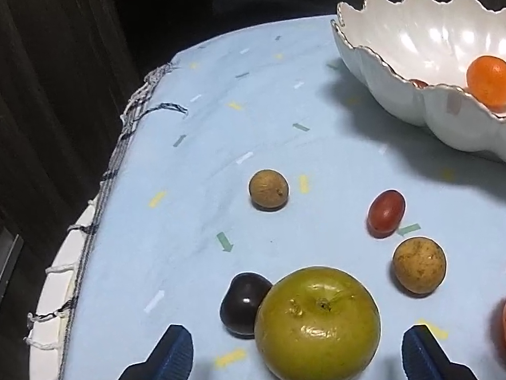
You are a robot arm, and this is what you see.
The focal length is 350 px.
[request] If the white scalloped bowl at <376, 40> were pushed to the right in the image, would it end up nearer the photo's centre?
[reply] No
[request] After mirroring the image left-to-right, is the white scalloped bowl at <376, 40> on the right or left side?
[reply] Left
